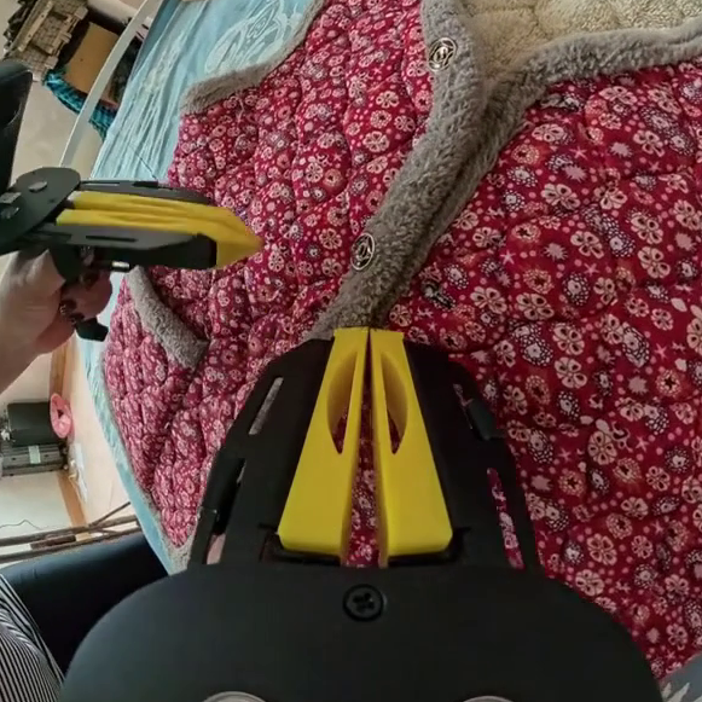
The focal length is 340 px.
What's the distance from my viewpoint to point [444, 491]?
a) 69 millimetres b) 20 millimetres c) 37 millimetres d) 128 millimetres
a
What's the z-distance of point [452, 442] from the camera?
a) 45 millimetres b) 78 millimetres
b
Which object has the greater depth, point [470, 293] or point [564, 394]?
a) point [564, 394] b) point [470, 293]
b
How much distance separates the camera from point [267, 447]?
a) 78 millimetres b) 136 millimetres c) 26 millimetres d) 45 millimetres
a
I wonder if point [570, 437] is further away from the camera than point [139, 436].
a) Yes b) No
b
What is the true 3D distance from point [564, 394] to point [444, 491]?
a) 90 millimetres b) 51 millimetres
a
